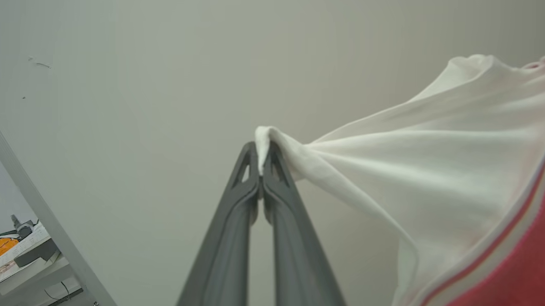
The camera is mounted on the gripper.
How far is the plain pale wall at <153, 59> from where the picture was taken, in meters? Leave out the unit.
0.322
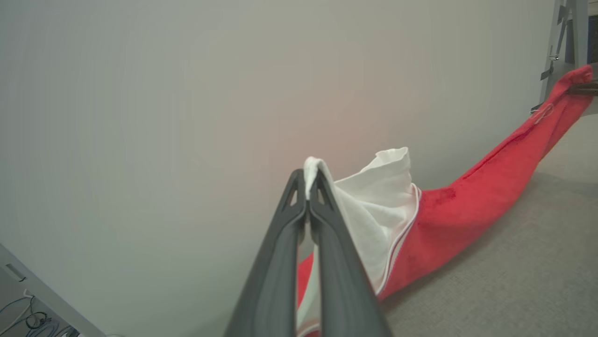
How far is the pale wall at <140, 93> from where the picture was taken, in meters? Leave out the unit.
0.293
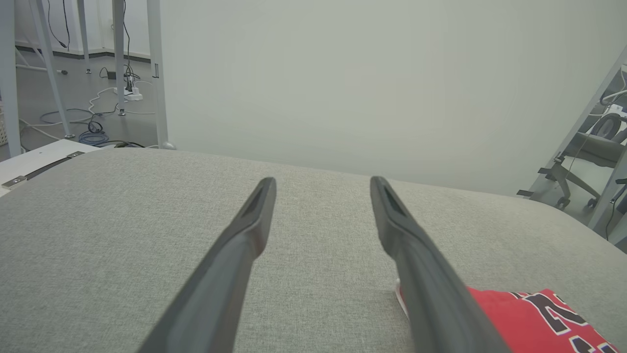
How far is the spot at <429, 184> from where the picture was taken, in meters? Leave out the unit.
0.769
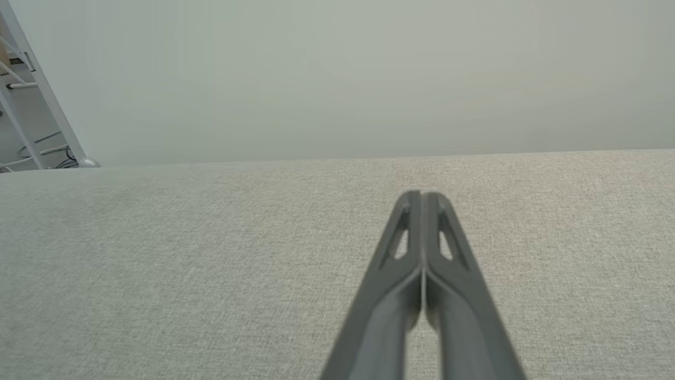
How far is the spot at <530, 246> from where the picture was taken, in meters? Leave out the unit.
0.298
